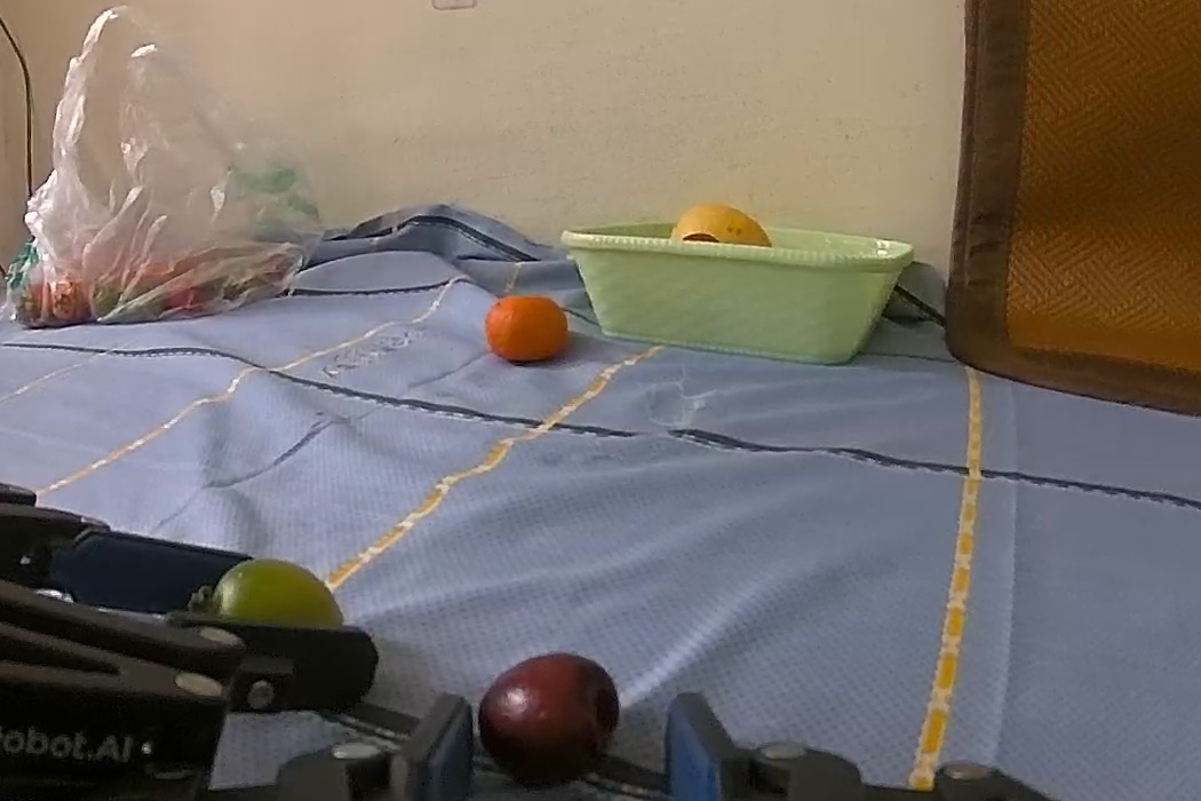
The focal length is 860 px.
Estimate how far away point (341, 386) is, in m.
0.366
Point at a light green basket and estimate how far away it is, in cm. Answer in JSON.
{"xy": [734, 293], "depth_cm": 37.9}
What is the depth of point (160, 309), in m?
0.523
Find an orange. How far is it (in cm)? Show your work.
Location: (527, 328)
Endpoints: (484, 331), (568, 327)
Size in pixels = √((568 − 484)² + (331 − 327)²) = 84 px
Real size ≈ 3.8 cm
Depth = focal length × real size / size in pixels = 860 × 3.8 / 84 = 38.9 cm
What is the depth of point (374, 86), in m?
0.562
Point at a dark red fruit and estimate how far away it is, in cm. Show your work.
Location: (548, 716)
Endpoints: (534, 657), (564, 783)
Size in pixels = √((564 − 534)² + (783 − 657)²) = 130 px
Real size ≈ 2.2 cm
Depth = focal length × real size / size in pixels = 860 × 2.2 / 130 = 14.6 cm
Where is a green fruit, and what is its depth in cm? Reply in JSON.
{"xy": [277, 595], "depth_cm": 17.8}
